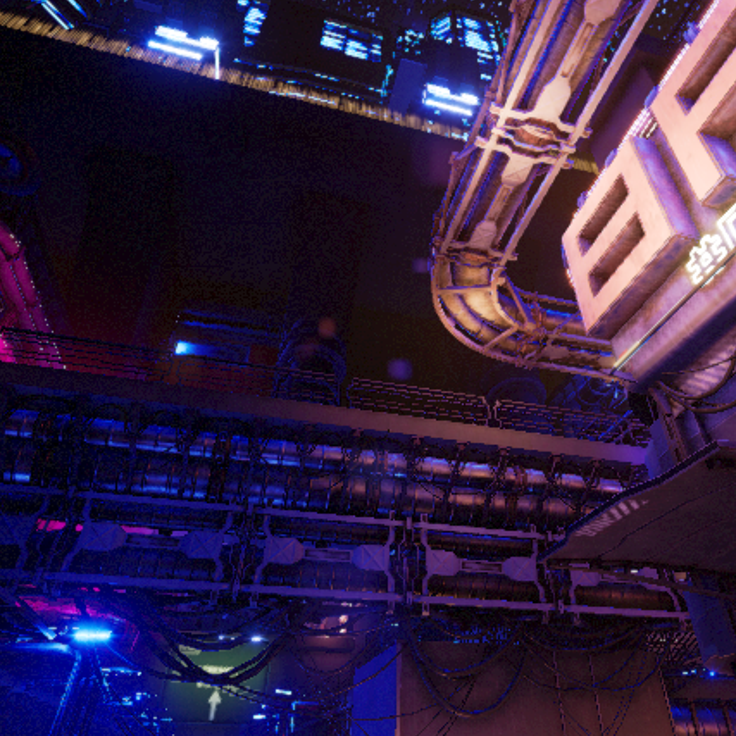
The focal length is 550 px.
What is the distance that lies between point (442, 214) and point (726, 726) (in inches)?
908

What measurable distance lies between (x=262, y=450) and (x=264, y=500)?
2.06m

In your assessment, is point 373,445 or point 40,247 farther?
point 40,247

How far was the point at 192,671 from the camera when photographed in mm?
16144

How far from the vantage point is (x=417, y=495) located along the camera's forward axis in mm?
19321

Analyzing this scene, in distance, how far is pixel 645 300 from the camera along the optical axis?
37.8 feet

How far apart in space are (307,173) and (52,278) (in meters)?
30.6

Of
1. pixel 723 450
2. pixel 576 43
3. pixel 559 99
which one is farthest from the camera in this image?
pixel 559 99

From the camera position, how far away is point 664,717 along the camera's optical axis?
20257mm

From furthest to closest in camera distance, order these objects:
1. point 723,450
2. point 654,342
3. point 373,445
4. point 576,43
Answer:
point 373,445 → point 576,43 → point 654,342 → point 723,450

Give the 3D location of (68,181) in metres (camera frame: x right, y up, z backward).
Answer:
(-37.89, 24.05, -71.37)

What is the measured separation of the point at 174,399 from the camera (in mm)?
17105

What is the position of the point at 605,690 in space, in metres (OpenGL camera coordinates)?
(7.47, -9.91, -17.76)

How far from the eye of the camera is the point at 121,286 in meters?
68.0

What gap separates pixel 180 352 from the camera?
235 feet

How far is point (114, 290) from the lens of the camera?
222 ft

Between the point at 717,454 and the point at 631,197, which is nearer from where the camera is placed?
the point at 717,454

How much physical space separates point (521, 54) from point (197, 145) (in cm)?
6152

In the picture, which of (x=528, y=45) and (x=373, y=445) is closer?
(x=528, y=45)

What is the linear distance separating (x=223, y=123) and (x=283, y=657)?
57.1m

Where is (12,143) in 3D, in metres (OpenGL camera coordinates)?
(-23.91, 15.38, -38.03)

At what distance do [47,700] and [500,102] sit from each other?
83.7 feet

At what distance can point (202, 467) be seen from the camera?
18345 mm
